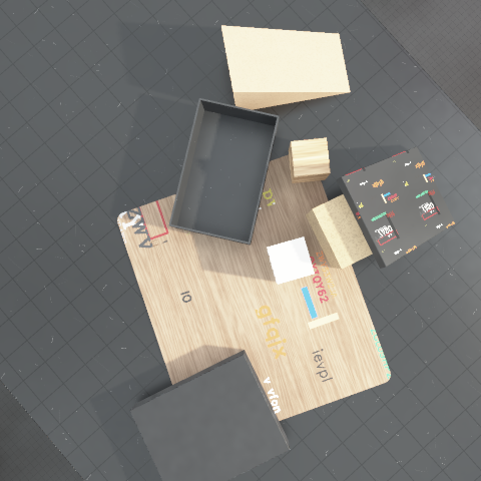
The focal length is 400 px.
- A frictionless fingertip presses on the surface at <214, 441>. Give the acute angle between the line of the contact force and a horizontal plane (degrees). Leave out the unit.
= 90
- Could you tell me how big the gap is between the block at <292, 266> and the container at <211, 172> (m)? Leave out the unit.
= 0.022
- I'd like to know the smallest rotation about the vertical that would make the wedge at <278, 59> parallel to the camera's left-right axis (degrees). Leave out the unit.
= 10
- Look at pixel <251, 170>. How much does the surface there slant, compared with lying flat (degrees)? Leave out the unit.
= 0
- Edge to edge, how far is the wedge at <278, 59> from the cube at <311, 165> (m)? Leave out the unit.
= 0.067
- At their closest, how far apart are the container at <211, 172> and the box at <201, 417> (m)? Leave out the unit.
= 0.142
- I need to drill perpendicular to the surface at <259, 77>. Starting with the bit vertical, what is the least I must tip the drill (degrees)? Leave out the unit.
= 23
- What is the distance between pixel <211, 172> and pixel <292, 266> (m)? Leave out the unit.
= 0.173
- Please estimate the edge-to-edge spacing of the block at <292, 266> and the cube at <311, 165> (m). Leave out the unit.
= 0.077
